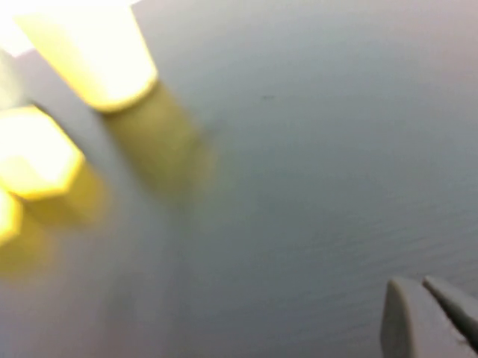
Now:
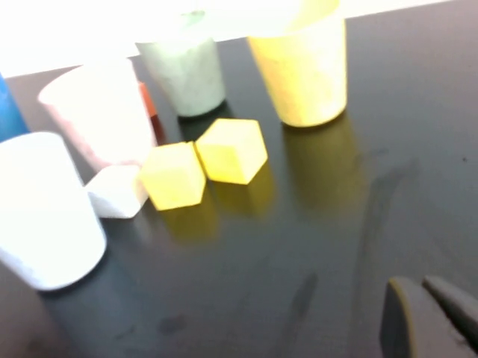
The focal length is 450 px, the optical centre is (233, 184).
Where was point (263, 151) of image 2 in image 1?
[75, 150]
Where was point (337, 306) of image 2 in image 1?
[160, 299]
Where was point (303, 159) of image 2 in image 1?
[124, 146]
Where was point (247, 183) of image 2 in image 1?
[67, 191]
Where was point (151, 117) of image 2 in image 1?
out of view
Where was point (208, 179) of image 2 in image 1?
[23, 202]
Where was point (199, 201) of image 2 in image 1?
[13, 230]
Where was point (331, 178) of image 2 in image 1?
[152, 156]
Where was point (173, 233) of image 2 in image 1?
out of view
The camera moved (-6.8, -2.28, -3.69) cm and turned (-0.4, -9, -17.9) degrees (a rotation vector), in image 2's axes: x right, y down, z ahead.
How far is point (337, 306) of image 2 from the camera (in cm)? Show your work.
Match in image 1: (160, 299)
Lens distortion: small
Without the rotation = (160, 299) rotated by (0.4, 9, 17.9) degrees = (200, 277)
Parallax in x = 200 - 337 = -137 px
Pixels from centre = 200 - 233 = -33 px
Depth = (focal length * move right - pixels from centre * move ahead) / parallax = (450 * (-6.8) - (-33) * (-3.69)) / (-137) = (-3060 - 121.77) / (-137) = -3181.77 / (-137) = 23.2 cm
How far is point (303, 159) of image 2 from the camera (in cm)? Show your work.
Match in image 1: (124, 146)
Lens distortion: small
Without the rotation = (124, 146) rotated by (0.4, 9, 17.9) degrees = (212, 124)
Parallax in x = 212 - 303 = -91 px
Pixels from centre = 212 - 233 = -21 px
Depth = (focal length * move right - pixels from centre * move ahead) / parallax = (450 * (-6.8) - (-21) * (-3.69)) / (-91) = (-3060 - 77.49) / (-91) = -3137.49 / (-91) = 34.5 cm
